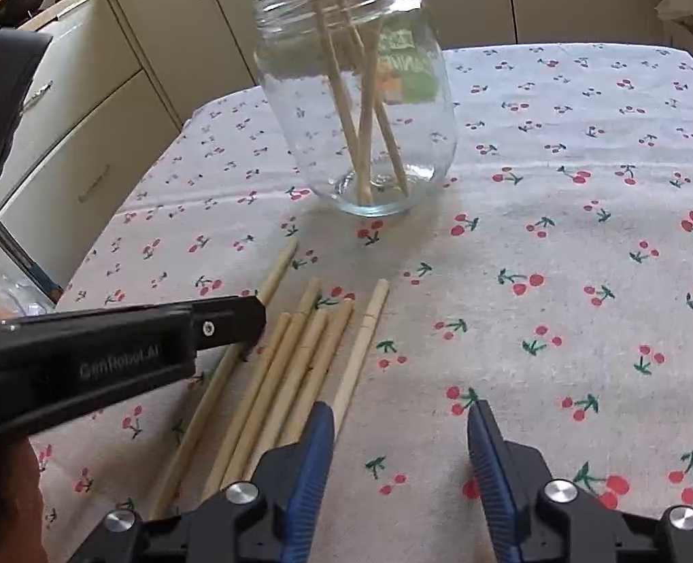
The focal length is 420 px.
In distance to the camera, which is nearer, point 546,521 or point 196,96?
point 546,521

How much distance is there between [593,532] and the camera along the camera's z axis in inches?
2.18

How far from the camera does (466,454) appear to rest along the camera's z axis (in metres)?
0.121

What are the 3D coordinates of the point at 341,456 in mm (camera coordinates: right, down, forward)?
(-3, 60, 135)

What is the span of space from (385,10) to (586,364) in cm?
15.3

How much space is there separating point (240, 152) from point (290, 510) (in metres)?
0.295

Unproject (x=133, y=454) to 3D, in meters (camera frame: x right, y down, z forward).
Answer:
(-0.100, 0.076, 0.162)

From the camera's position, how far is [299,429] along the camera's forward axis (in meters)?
0.146

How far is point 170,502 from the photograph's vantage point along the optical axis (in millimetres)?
142

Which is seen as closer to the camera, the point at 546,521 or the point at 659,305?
the point at 546,521

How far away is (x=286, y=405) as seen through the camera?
153mm

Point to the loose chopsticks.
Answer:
(302,360)

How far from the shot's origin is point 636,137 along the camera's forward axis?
191 mm

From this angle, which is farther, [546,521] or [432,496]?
[432,496]

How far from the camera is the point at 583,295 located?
0.143m

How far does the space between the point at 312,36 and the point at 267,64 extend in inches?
0.95

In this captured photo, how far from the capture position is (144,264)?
0.259 meters

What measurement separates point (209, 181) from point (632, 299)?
28.5 centimetres
